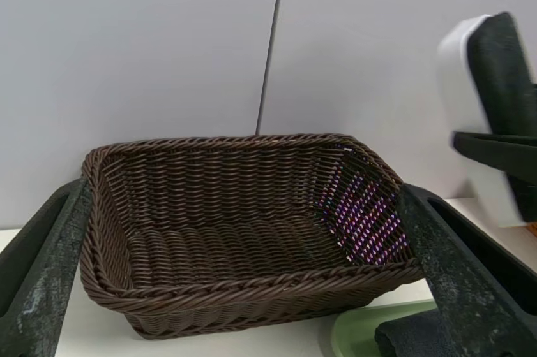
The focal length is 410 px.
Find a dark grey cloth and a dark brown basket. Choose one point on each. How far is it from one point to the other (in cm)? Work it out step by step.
Dark grey cloth: at (417, 351), depth ~ 31.8 cm
Dark brown basket: at (244, 238), depth ~ 45.5 cm
Gap across the image ~ 14.6 cm
Depth gap = 45.5 - 31.8 = 13.7 cm
Distance = sqrt(gap across the image**2 + depth gap**2) = sqrt(14.6**2 + 13.7**2) = 20.0 cm
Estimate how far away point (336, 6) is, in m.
0.372
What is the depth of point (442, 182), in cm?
54.1
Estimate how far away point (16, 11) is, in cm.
32.6
